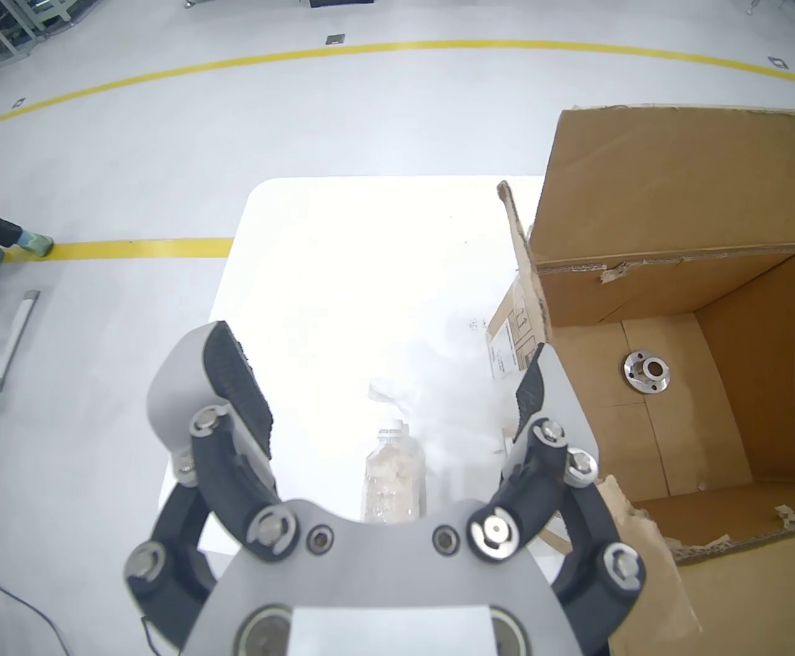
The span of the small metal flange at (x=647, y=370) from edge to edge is 0.06 m.
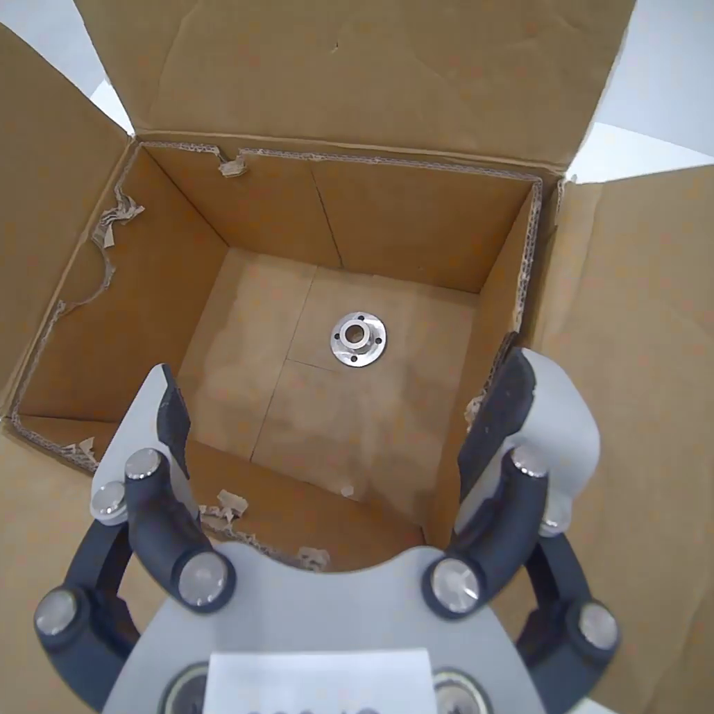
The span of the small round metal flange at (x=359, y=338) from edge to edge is 0.06 m.
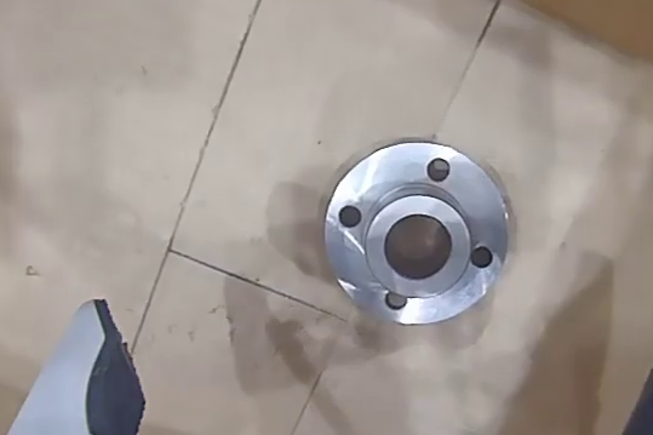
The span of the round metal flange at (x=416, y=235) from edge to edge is 0.05 m.
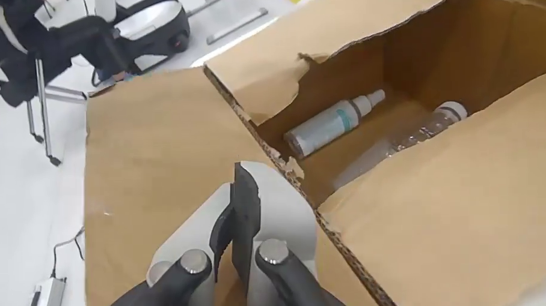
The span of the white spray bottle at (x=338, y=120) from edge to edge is 0.04 m.
